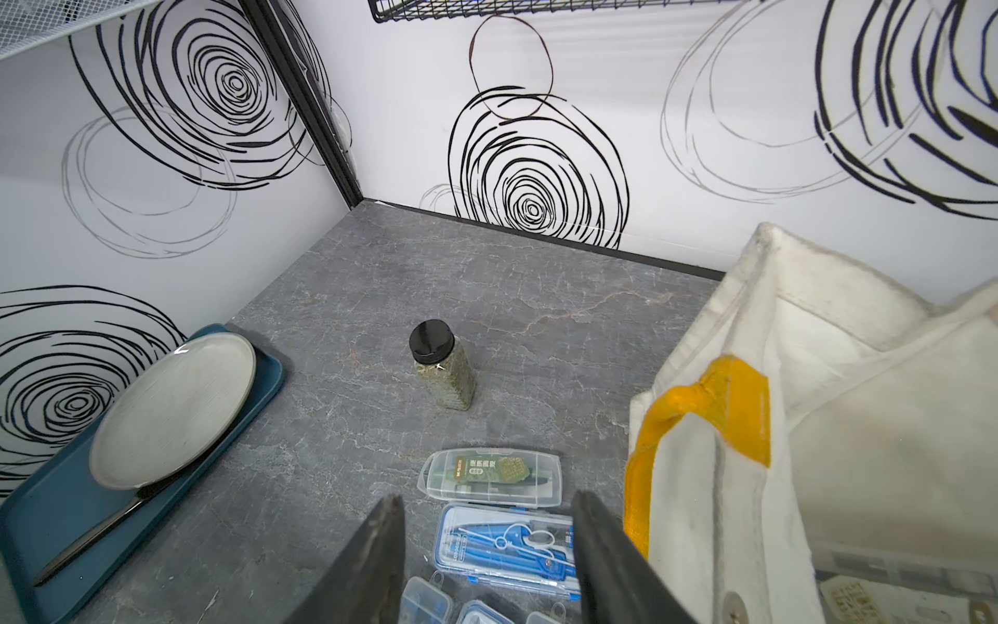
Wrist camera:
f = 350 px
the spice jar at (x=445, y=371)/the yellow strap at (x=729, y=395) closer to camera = yellow strap
